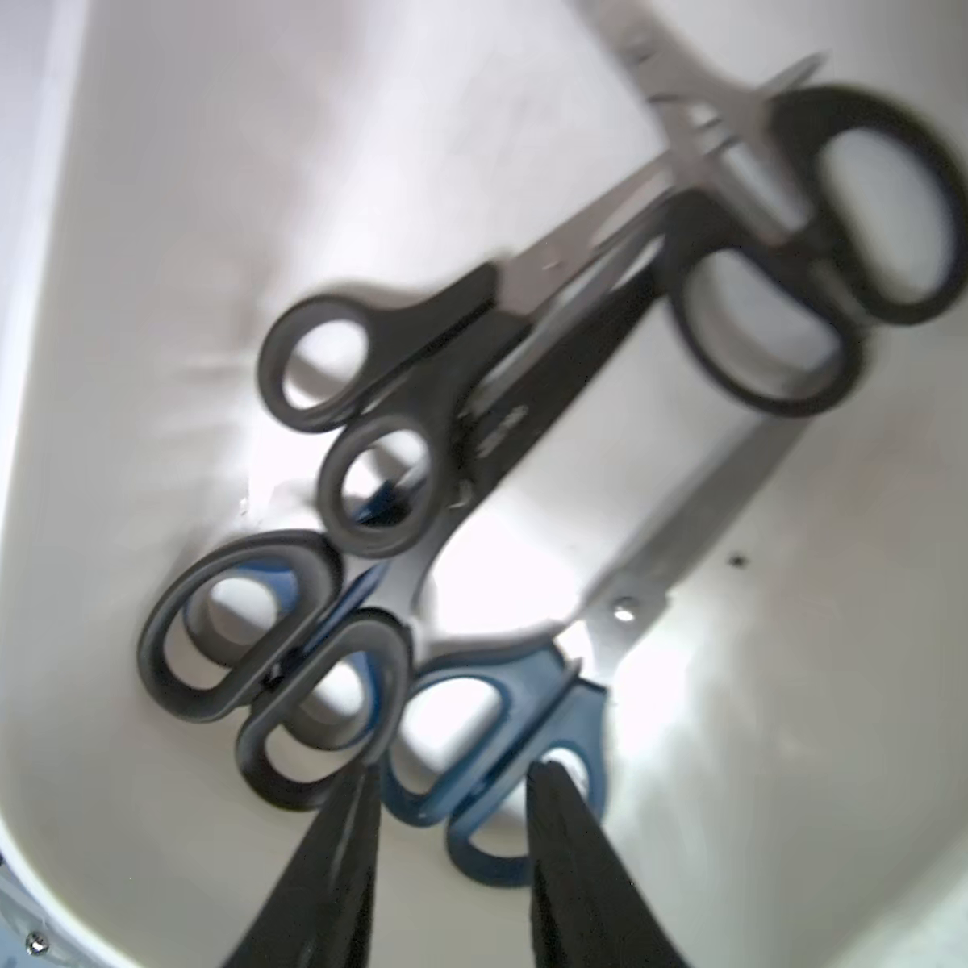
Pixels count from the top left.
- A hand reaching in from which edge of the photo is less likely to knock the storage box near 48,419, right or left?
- Right.
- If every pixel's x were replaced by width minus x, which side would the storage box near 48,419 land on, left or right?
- Right.
